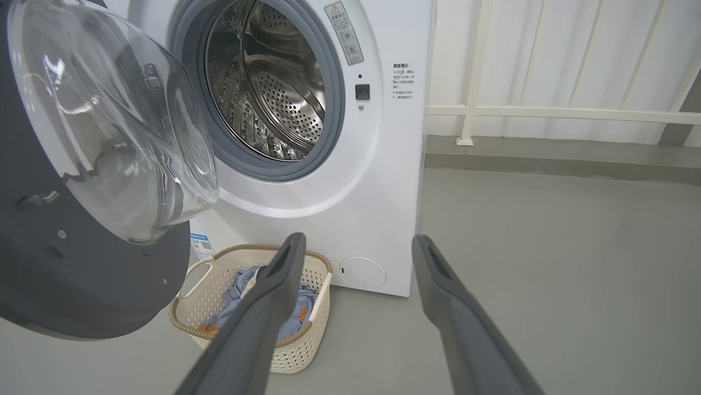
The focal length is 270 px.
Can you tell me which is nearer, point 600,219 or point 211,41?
point 211,41

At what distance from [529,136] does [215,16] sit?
1.267 meters

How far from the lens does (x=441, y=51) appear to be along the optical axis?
1044 millimetres

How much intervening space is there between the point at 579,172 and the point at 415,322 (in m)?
0.956

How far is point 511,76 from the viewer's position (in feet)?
3.416

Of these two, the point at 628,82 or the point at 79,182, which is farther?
the point at 628,82

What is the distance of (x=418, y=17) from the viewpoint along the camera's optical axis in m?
0.325

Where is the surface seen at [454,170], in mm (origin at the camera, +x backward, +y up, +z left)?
(-1166, 108, -460)

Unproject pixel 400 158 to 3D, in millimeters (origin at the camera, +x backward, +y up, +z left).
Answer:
(-426, 58, -83)

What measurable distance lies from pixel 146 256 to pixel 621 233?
1116mm

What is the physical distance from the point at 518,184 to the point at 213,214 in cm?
105.6

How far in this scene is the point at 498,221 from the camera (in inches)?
33.51

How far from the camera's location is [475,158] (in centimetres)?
112.1

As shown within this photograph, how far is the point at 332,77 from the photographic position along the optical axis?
40.2cm

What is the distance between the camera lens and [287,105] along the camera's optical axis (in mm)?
770

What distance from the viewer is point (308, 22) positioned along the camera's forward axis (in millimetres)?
372

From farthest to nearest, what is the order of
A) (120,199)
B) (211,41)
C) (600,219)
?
(600,219) > (211,41) > (120,199)
